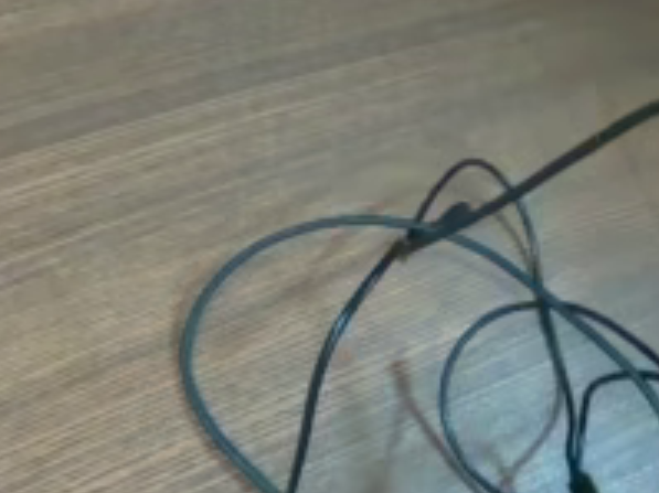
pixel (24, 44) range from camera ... 477 millimeters
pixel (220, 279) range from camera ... 465 millimeters
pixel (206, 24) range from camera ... 515 millimeters
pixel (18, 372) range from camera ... 419 millimeters
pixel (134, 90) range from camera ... 487 millimeters
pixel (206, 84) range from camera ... 503 millimeters
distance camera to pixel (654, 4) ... 630 millimeters
